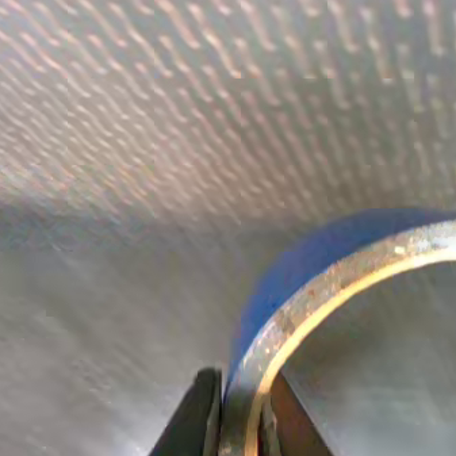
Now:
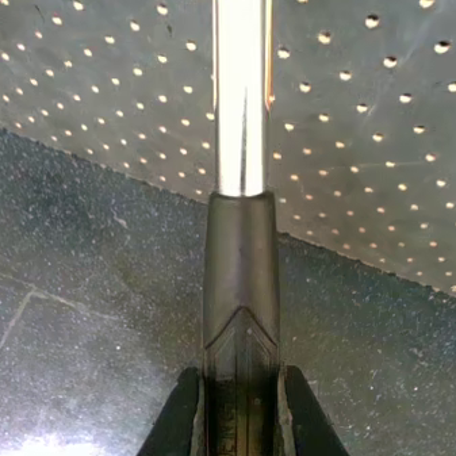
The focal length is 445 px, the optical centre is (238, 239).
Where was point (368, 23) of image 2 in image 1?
out of view
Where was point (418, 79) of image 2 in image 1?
out of view
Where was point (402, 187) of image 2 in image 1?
out of view
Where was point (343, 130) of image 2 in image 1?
out of view
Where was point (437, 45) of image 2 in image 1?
out of view
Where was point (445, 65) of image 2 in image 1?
out of view
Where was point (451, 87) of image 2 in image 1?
out of view
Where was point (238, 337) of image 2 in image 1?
moved
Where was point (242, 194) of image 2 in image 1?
moved
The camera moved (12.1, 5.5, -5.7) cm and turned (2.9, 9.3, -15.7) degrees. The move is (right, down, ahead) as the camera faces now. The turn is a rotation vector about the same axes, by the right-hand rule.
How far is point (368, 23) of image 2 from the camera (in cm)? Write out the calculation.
Same point in image 1: out of view, so can't triangulate
Depth ≈ 15.5 cm
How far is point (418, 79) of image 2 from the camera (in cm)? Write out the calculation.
Same point in image 1: out of view, so can't triangulate
Depth ≈ 16.7 cm
